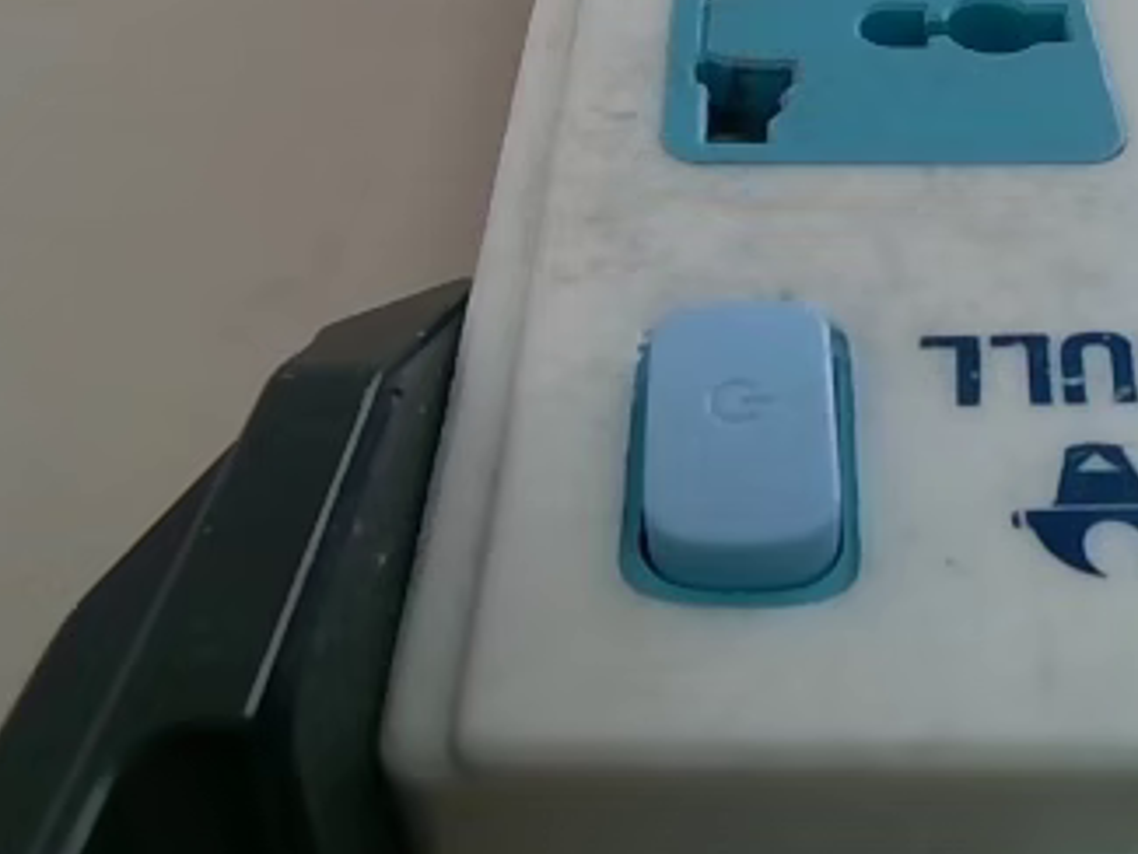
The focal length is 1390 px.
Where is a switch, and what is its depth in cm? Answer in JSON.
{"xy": [744, 488], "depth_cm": 7.3}
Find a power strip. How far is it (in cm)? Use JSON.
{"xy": [933, 593], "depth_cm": 7.1}
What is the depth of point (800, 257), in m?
0.089
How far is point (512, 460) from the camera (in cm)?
7.8
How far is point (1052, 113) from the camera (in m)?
0.100
